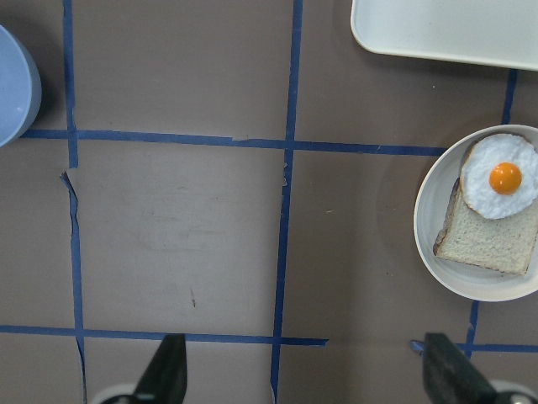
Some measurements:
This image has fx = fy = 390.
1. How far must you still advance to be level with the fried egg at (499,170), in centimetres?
26.1cm
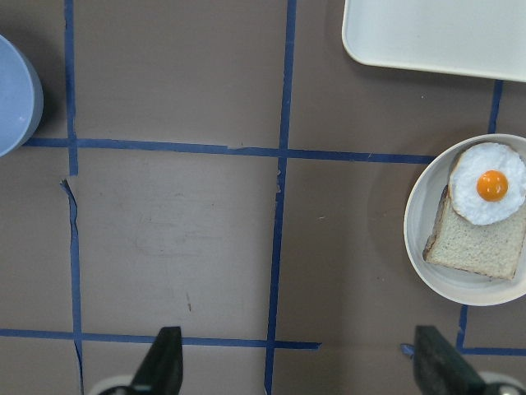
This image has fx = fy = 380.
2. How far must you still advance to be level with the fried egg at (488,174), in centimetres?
26.5cm
